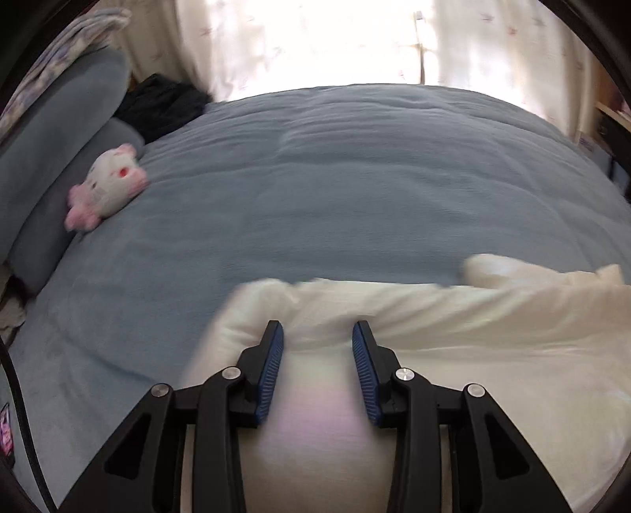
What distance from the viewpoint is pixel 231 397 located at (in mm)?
68

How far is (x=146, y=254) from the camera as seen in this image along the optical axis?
256mm

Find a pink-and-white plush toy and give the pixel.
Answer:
[107,187]

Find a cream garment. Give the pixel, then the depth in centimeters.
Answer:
(492,334), 10.8 centimeters

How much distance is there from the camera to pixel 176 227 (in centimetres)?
27.8

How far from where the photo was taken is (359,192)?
0.842ft

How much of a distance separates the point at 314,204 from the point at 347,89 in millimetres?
639

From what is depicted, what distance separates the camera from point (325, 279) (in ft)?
0.635

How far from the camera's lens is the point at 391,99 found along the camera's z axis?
1.611 ft

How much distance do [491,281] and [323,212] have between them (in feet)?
0.561

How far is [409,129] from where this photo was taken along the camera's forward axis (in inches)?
13.54

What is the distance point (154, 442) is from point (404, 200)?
268 mm

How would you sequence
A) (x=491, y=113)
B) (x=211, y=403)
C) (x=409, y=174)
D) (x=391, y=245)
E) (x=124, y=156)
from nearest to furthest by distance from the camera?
(x=211, y=403) < (x=391, y=245) < (x=409, y=174) < (x=124, y=156) < (x=491, y=113)

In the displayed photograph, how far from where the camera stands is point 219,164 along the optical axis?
366 millimetres

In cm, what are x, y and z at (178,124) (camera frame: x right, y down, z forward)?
(-50.7, -53.5, 68.5)

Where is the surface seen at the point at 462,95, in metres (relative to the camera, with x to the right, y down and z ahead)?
(0.493, -0.579, 0.545)

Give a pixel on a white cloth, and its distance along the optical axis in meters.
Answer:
[453,334], 0.112 meters

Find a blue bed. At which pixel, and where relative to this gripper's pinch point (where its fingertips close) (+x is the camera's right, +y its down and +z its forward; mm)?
(315, 189), offset (1, -126, 142)

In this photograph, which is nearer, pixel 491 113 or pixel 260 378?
pixel 260 378

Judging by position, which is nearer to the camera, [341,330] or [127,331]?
[341,330]

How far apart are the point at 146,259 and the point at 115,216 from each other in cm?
22.7
